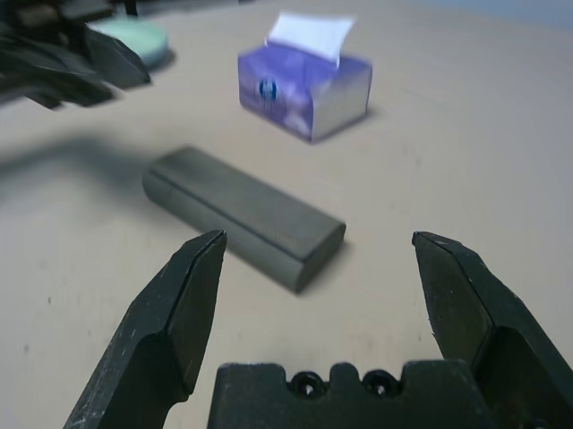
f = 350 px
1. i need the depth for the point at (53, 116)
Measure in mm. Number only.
368
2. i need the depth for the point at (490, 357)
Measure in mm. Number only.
80
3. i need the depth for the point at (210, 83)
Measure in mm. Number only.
458
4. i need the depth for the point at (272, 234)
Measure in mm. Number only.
214
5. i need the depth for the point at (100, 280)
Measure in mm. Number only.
211
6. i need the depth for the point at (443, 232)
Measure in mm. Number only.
261
